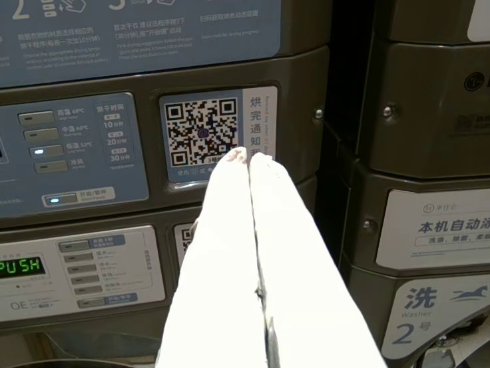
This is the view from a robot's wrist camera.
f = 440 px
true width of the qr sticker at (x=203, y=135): 0.06 meters.
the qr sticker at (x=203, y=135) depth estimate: 0.39 meters.
